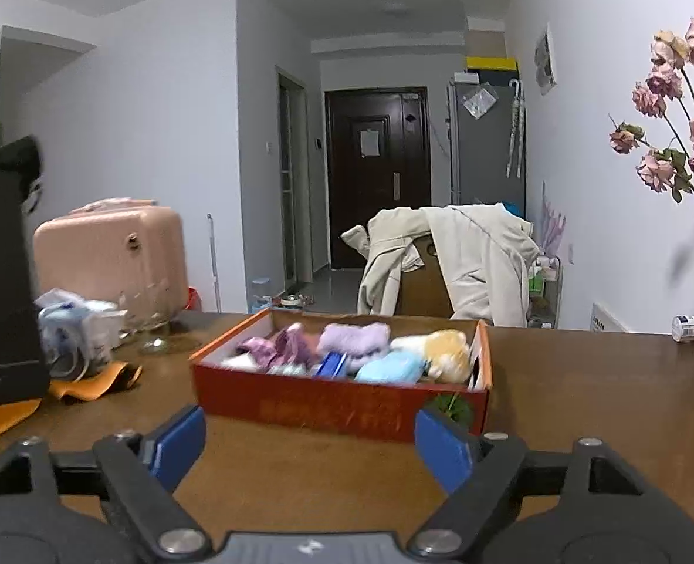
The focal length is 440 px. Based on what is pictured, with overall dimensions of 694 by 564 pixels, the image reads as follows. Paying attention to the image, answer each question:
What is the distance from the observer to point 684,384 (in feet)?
1.627

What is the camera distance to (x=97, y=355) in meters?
0.581

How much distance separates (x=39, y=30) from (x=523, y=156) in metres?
3.725

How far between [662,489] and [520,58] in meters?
3.127

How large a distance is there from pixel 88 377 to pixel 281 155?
3388mm

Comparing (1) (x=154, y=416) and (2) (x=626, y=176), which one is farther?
(2) (x=626, y=176)

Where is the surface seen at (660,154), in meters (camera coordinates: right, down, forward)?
(0.550, -0.231, 0.592)

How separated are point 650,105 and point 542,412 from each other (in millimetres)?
591

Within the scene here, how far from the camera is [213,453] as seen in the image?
401mm

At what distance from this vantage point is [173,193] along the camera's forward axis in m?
3.001

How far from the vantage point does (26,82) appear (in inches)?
119.75

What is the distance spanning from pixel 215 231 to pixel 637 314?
105.38 inches

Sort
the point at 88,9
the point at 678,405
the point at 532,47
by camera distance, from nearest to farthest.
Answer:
the point at 678,405 → the point at 532,47 → the point at 88,9

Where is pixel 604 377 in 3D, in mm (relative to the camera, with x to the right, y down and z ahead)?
(381, 131, 549)

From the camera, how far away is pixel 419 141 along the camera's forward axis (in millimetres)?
4676

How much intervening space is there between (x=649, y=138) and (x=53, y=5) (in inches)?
149.78

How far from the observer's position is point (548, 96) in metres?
2.089

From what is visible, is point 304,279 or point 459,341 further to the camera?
point 304,279

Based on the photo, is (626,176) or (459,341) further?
(626,176)

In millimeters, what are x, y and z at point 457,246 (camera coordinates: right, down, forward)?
(328, -106, 1263)

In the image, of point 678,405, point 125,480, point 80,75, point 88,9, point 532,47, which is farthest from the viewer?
point 80,75

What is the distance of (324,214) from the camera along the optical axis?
4.970m

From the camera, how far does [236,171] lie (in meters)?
2.892
